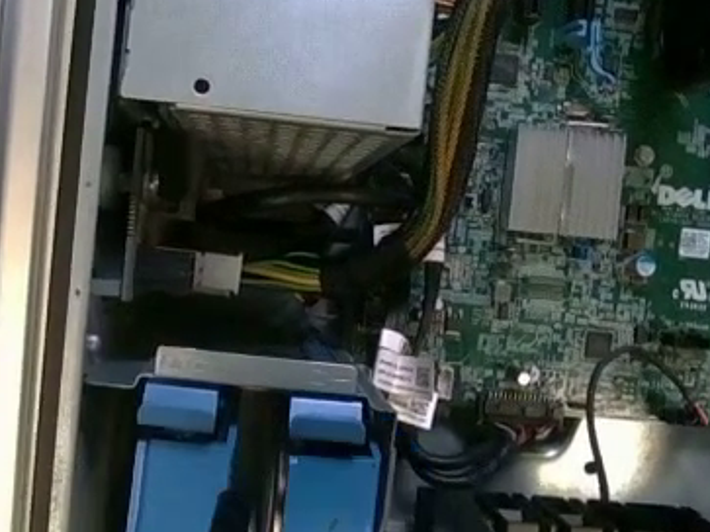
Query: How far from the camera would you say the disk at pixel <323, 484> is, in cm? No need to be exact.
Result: 17 cm
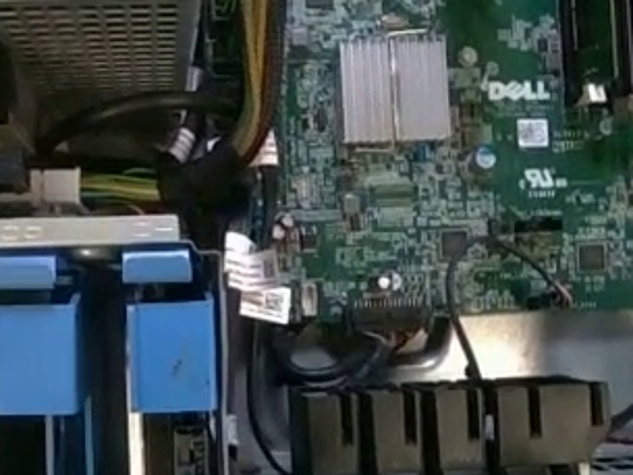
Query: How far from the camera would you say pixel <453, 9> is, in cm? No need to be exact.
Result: 36 cm
